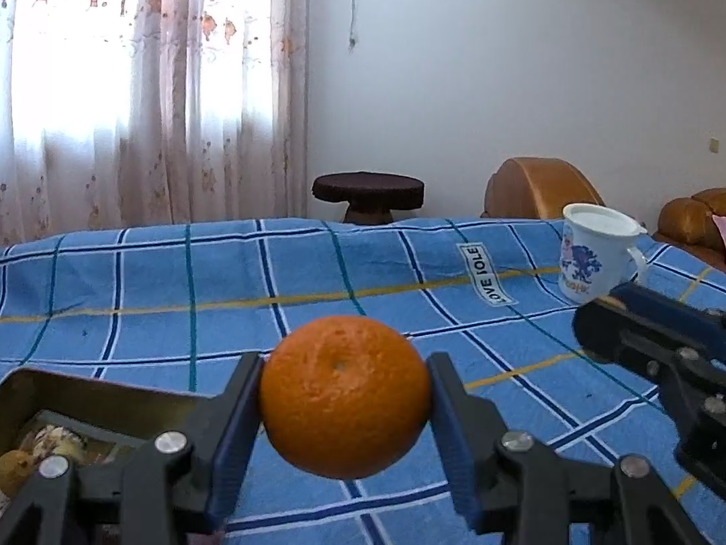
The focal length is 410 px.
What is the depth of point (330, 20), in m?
2.326
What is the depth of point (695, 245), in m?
1.743
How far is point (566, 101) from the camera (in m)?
2.111
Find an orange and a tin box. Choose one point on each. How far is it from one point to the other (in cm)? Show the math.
Orange: pixel (346, 405), depth ~ 9.1 cm
Tin box: pixel (21, 392), depth ~ 18.9 cm
Difference in the image plane ~ 20.9 cm
Depth difference = 18.9 - 9.1 = 9.8 cm
Distance = sqrt(difference in the image plane**2 + depth difference**2) = sqrt(20.9**2 + 9.8**2) = 23.1 cm
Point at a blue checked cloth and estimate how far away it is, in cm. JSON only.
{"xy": [155, 284], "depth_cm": 37.6}
